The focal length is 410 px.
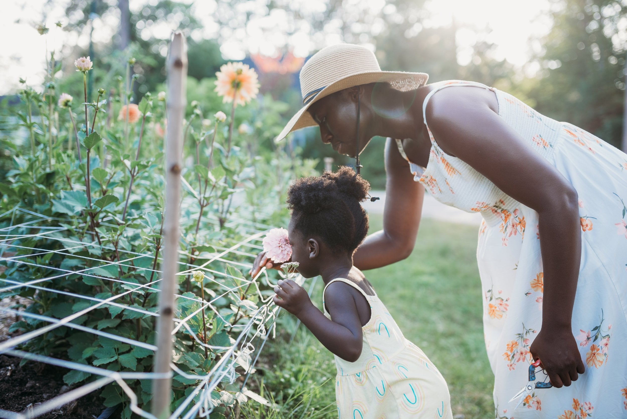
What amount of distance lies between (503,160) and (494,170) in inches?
1.6

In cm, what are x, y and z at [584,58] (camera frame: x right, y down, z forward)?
(1094, -607, 1636)

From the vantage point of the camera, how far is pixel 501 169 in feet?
3.97

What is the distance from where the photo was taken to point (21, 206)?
1744mm

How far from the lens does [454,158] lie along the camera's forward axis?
1.40 m

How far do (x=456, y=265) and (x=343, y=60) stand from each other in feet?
12.8

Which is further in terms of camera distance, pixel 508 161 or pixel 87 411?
pixel 87 411

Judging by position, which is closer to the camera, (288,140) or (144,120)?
(144,120)

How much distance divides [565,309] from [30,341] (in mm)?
1883

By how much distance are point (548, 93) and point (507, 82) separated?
3.09 metres

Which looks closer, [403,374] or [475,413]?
[403,374]

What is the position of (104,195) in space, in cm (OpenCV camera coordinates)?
(-81, -5, 157)

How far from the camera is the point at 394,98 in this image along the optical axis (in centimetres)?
163

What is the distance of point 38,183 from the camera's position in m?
1.73

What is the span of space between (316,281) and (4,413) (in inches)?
92.7

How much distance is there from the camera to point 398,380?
1313 millimetres

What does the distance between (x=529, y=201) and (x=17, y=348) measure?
1.97 metres

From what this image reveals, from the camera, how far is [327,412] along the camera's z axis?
173 centimetres

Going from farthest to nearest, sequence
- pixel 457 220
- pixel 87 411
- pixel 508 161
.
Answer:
1. pixel 457 220
2. pixel 87 411
3. pixel 508 161

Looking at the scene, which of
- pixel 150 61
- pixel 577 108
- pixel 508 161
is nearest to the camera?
pixel 508 161

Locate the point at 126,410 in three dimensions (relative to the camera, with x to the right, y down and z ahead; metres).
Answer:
(-0.59, 0.64, 1.29)

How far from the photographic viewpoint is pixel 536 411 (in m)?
1.38

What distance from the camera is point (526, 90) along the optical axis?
775 inches
